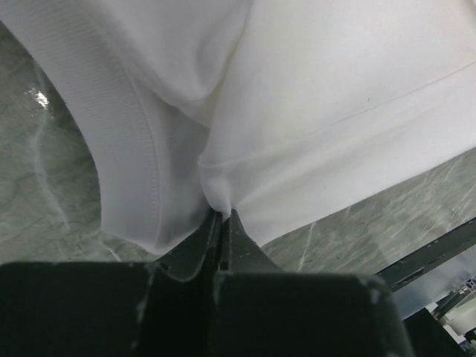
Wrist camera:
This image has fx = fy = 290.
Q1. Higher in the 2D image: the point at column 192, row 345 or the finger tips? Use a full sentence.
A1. The finger tips are higher in the 2D image.

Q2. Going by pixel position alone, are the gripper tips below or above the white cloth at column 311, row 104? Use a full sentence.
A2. The gripper tips appear below the white cloth at column 311, row 104 in the image.

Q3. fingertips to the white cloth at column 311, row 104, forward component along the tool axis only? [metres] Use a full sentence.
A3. Moving straight along its axis, the tool tip reaches the level of the white cloth at column 311, row 104 after 0.029 m.

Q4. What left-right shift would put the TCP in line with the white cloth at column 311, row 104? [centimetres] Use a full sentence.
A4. The horizontal offset in the image from the tool tip to the white cloth at column 311, row 104 is 3.9 cm right.

